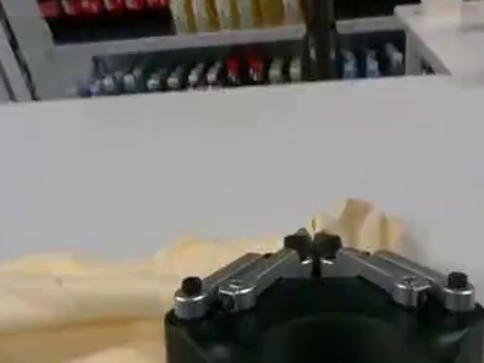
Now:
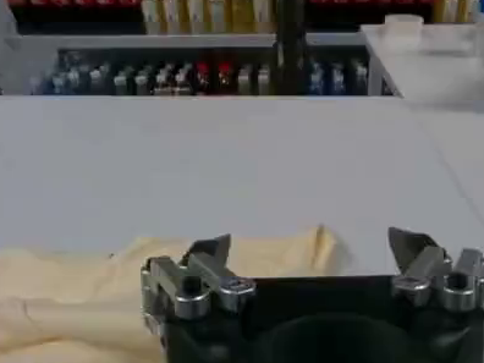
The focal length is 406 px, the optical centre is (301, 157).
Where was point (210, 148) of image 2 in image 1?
[246, 139]
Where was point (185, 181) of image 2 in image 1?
[221, 175]
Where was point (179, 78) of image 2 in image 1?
[210, 77]
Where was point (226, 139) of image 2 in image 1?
[263, 129]
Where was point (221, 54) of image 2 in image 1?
[251, 49]
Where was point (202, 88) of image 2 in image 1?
[233, 84]
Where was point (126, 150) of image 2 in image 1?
[159, 147]
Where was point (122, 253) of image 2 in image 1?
[158, 254]
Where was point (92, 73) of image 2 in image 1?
[126, 78]
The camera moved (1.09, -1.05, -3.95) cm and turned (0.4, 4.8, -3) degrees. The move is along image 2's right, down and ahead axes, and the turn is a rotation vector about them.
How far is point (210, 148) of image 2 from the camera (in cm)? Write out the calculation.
Match in image 1: (246, 139)
Lens distortion: small
Without the rotation = (246, 139) rotated by (-0.4, -4.8, 3) degrees = (212, 138)
Disparity in y = 138 - 148 = -10 px
Pixels from centre = 138 - 157 = -19 px
Depth = (focal length * move down - pixels from centre * move ahead) / disparity = (406 * (-1.05) - (-19) * (-3.95)) / (-10) = (-426.3 - 75.05) / (-10) = -501.35 / (-10) = 50.1 cm
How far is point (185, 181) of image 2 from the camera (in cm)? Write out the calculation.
Match in image 1: (221, 175)
Lens distortion: small
Without the rotation = (221, 175) rotated by (-0.4, -4.8, 3) degrees = (184, 173)
Disparity in y = 173 - 181 = -8 px, too small to triangulate
Depth ~ 43.1 cm
